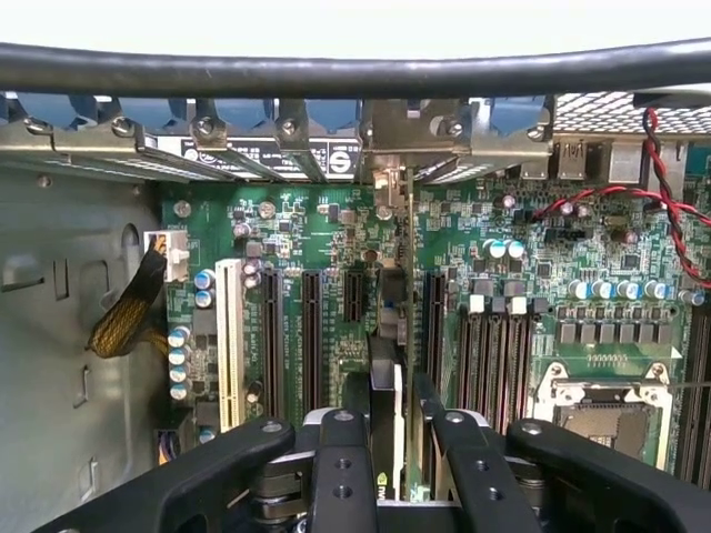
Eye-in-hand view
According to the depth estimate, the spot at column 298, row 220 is 21.9 centimetres from the camera.
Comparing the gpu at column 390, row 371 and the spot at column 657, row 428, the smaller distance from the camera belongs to the gpu at column 390, row 371.
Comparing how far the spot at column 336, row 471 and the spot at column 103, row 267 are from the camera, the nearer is the spot at column 336, row 471.
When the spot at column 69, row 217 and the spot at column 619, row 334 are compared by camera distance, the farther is the spot at column 619, row 334.
